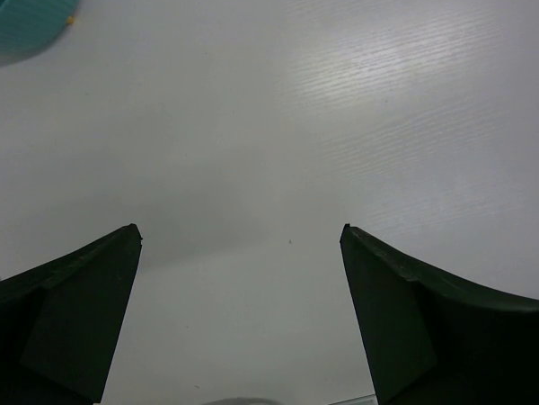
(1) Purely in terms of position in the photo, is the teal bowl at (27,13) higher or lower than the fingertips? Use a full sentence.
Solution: In the photo, the teal bowl at (27,13) appears higher than the fingertips.
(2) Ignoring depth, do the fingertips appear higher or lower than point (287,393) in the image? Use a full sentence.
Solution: In the image, the fingertips appear higher than point (287,393).
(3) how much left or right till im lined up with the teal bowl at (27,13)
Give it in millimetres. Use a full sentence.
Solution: To be in line with the teal bowl at (27,13), the fingertips should slide 149 mm to the left.
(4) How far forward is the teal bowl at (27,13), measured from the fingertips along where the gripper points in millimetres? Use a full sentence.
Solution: Looking down the gripper's axis, the fingertips are behind the teal bowl at (27,13) by 167 mm.
